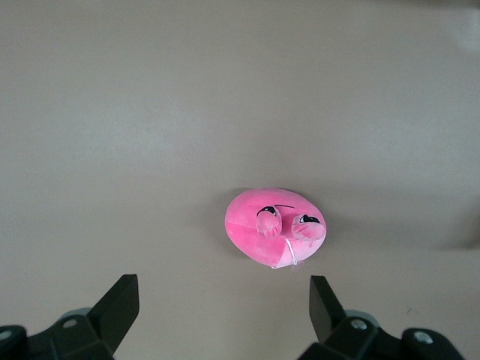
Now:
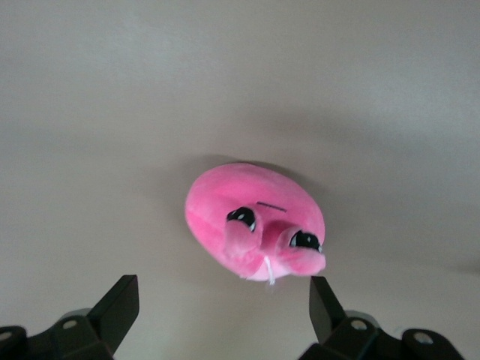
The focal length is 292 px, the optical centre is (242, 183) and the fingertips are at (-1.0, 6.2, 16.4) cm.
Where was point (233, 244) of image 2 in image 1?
[264, 223]
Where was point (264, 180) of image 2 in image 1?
[276, 192]
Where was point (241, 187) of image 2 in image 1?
[262, 198]
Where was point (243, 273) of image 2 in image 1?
[273, 260]
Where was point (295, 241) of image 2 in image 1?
[302, 220]
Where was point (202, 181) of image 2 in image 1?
[234, 202]
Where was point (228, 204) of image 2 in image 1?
[255, 209]
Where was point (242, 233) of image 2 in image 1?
[269, 215]
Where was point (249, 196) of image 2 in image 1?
[269, 202]
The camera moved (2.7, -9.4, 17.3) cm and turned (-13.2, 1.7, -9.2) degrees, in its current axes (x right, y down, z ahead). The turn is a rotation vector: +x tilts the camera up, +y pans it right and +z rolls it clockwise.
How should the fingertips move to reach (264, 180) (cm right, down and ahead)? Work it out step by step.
Same point in image 1: (276, 192)
Lens distortion: small
With the camera's turn undone = (276, 192) rotated by (13.2, -1.7, 9.2) degrees = (271, 129)
Disparity in y = 129 - 180 = -51 px
Pixels from centre = 129 - 183 = -54 px
Depth = (focal length × move down - pixels from centre × move ahead) / disparity = (292 × (-9.4) - (-54) × 17.3) / (-51) = (-2744.8 - (-934.2)) / (-51) = -1810.6 / (-51) = 35.5 cm
Right of the camera = (x - centre x) × depth / focal length = (264 - 242) × 35.5 / 292 = 2.7 cm
Down from the camera = (y - centre y) × depth / focal length = (180 - 183) × 35.5 / 292 = -0.4 cm
Offset = (right, down, depth) - fingertips = (2.7, -0.4, 35.5) - (-1.0, 6.2, 16.4) = (3.7, -6.6, 19.1) cm
Is that point where the fingertips would close? no
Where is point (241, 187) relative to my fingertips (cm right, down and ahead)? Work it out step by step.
Same point in image 1: (262, 198)
Lens distortion: small
With the camera's turn undone = (262, 198) rotated by (13.2, -1.7, 9.2) degrees = (256, 133)
Disparity in y = 133 - 187 = -54 px
Pixels from centre = 133 - 183 = -50 px
Depth = (focal length × move down - pixels from centre × move ahead) / disparity = (292 × (-9.4) - (-50) × 17.3) / (-54) = (-2744.8 - (-865)) / (-54) = -1879.8 / (-54) = 34.8 cm
Right of the camera = (x - centre x) × depth / focal length = (241 - 242) × 34.8 / 292 = -0.1 cm
Down from the camera = (y - centre y) × depth / focal length = (187 - 183) × 34.8 / 292 = 0.5 cm
Offset = (right, down, depth) - fingertips = (-0.1, 0.5, 34.8) - (-1.0, 6.2, 16.4) = (0.9, -5.7, 18.4) cm
Is that point where the fingertips would close? no
